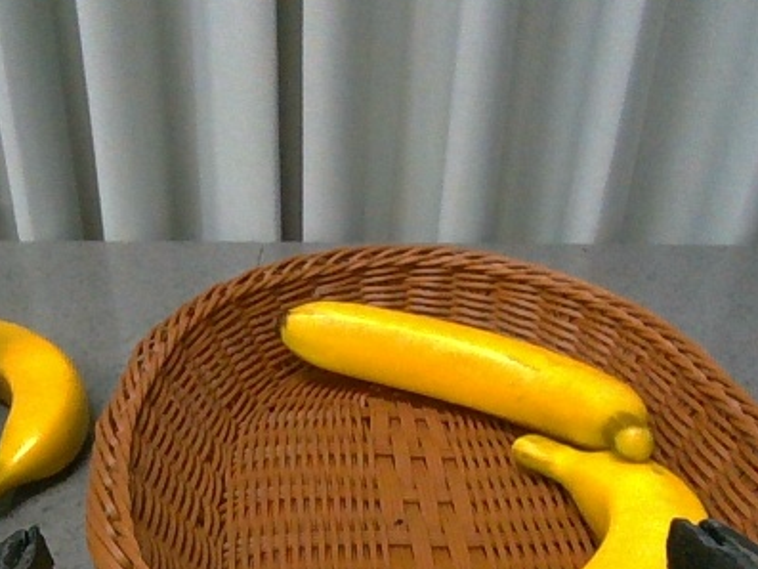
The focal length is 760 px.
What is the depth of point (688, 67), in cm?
59.6
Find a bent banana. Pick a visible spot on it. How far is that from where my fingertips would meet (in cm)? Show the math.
Where the fingertips would meet: at (333, 548), depth ≈ 10.0 cm
Bent banana: at (512, 379), depth ≈ 35.9 cm
Ahead = object depth - fingertip depth = 35.9 - 10.0 = 25.9 cm
Right of the fingertips ≈ 10.5 cm
Down from the fingertips ≈ -2.2 cm
Distance = √(ahead² + right² + down²) = √(25.9² + 10.5² + (-2.2)²) = 28.0 cm
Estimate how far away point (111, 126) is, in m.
0.626
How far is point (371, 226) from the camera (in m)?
0.686
